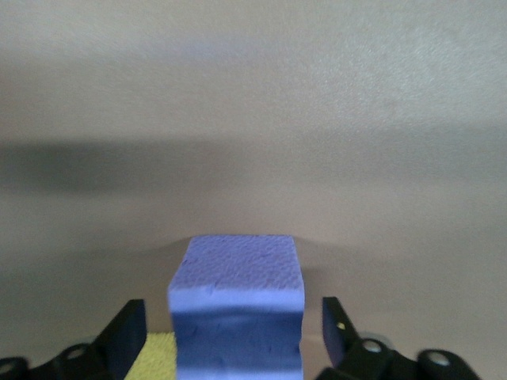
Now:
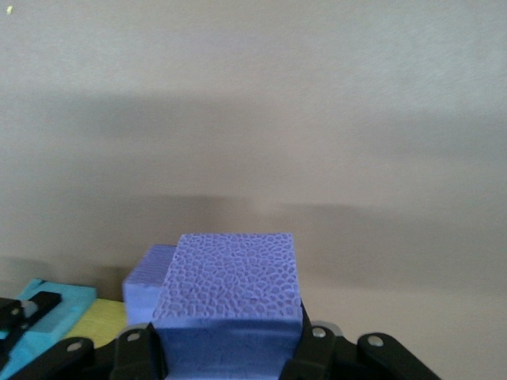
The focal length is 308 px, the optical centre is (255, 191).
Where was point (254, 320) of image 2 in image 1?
moved
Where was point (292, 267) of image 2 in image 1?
moved
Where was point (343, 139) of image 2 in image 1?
[481, 37]
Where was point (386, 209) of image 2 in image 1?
out of view
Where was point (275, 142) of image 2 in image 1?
[378, 54]
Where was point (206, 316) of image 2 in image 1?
moved
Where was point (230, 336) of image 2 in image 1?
moved
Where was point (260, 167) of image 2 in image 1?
[356, 95]
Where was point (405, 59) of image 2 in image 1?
out of view
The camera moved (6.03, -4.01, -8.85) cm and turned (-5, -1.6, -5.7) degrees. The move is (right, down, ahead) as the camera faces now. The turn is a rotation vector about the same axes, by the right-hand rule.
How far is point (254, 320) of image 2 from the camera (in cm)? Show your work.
In image 1: it moved, so can't triangulate
Depth: about 11.1 cm
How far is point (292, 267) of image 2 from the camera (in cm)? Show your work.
In image 1: it moved, so can't triangulate
Depth: about 13.6 cm
